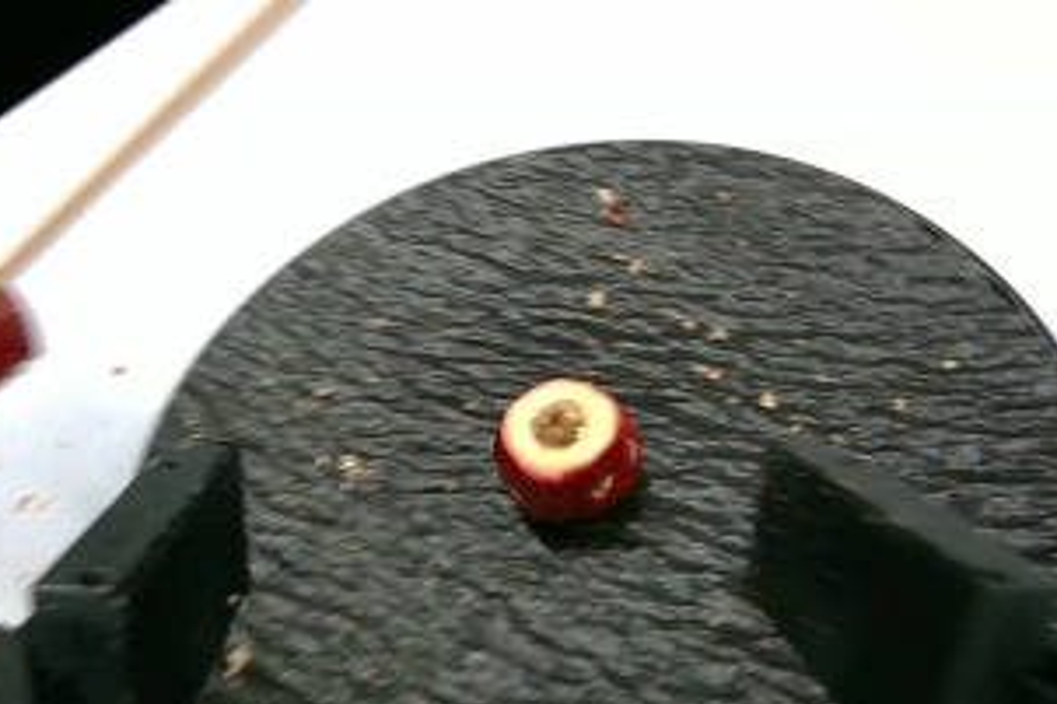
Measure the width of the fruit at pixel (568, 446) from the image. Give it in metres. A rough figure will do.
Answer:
Probably around 0.03 m.
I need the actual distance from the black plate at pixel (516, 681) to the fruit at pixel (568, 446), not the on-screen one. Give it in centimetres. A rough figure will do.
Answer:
My estimate is 5 cm.
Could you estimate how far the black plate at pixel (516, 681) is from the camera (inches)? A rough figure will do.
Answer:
6 in, roughly.
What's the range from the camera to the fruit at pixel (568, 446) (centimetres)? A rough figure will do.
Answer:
The camera is 16 cm from the fruit at pixel (568, 446).
